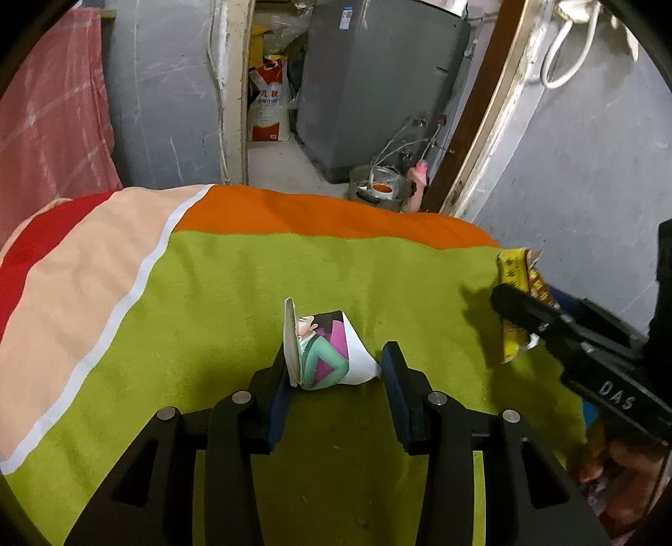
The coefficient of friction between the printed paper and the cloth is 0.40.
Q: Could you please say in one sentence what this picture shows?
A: A black two-fingered gripper is positioned around a small folded piece of printed paper on a colourful striped cloth.
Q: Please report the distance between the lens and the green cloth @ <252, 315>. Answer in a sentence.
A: I'd say 119mm.
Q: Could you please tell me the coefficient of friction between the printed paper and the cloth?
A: It is 0.40.
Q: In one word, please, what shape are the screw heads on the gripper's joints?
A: Round
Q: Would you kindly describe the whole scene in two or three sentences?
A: A black gripper reaches over a cloth with green, orange, white, peach and red bands, with a small piece of printed paper between its fingers. On the right, another black gripper marked "DAS" is near a yellow wrapper, with part of a hand visible below it. Behind the cloth, a doorway between grey walls shows a large grey box-like object and some bags, and a pinkish checked cloth hangs on the left.
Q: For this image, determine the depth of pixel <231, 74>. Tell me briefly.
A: Somewhere near 319mm.
